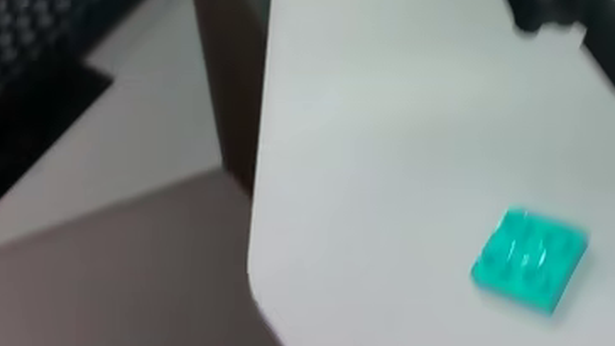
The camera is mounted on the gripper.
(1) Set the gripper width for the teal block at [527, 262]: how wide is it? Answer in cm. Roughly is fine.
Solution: 3 centimeters.
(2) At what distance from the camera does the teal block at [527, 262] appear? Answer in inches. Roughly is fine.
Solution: 14 inches.
